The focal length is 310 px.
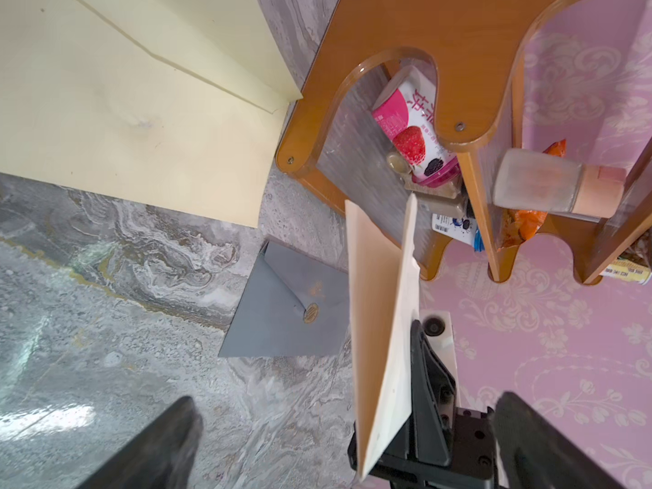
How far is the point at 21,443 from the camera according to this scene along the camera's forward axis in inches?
7.55

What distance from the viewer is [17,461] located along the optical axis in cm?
19.3

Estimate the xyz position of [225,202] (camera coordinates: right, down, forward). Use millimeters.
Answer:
(-80, -32, 252)

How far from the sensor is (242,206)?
0.874 feet

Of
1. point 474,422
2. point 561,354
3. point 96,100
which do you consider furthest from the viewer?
point 561,354

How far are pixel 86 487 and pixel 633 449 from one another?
30.25 inches

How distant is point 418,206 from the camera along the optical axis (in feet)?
1.807

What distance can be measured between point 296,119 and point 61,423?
0.261m

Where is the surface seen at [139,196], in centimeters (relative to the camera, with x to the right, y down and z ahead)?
(-11.7, -2.9, 20.3)

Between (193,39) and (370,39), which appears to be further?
(370,39)

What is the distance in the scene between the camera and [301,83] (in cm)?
28.3

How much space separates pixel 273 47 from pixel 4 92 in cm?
14.0

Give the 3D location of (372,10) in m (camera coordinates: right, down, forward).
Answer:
(0.042, -0.194, 0.263)

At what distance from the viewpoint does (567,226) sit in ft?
1.771

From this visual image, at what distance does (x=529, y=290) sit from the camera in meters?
0.628

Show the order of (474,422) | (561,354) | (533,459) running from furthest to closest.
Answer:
(561,354), (474,422), (533,459)

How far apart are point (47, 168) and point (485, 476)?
0.954ft

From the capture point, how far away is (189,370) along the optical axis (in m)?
0.268

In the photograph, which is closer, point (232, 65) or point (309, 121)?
point (232, 65)

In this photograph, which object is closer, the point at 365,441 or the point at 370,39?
the point at 365,441

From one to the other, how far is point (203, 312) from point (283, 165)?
0.442 feet

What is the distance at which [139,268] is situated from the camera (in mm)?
216

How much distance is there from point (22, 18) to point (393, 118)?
0.277 metres
